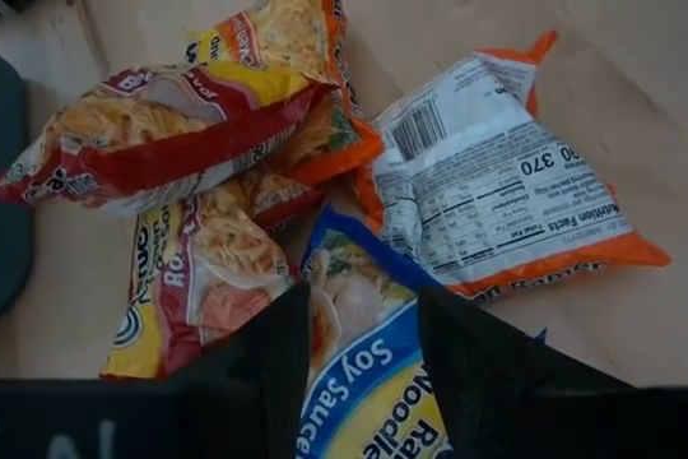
Input: If the yellow-and-blue noodle packet located at (370,416) is struck on the side facing toward the red-orange Maruchan packet located at (488,202), which way does it get knocked from the camera's view, right or left? Return JSON.
Output: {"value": "left"}
Input: Using screen coordinates where y increases downward, is the dy needed to move a cursor from the red-orange Maruchan packet located at (488,202) to the barcode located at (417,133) positive or negative? Return JSON.
Output: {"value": "negative"}
Input: Counting sideways only, which of the red-orange Maruchan packet located at (488,202) or the yellow-and-blue noodle packet located at (370,416) sits farther from the right side of the frame? Return JSON.
Output: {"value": "the yellow-and-blue noodle packet"}
